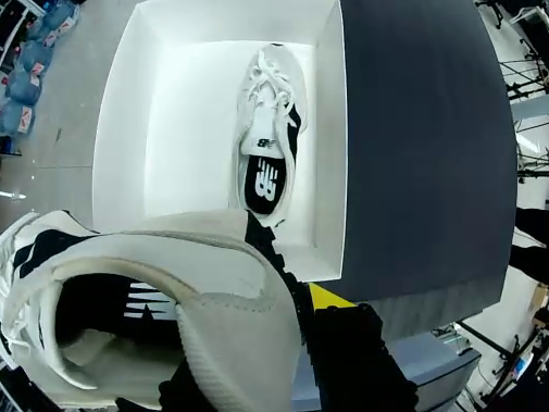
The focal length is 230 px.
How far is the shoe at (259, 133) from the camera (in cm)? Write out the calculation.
True size ≈ 8.0 cm
Edges: (237, 132), (297, 137)
Apparent size = √((297 - 237)² + (137 - 132)²) = 60 px
Depth = focal length · true size / apparent size = 230 · 8.0 / 60 = 30.7 cm
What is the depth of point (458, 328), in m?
1.230
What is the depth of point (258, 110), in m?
0.280
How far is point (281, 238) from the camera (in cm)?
37.3
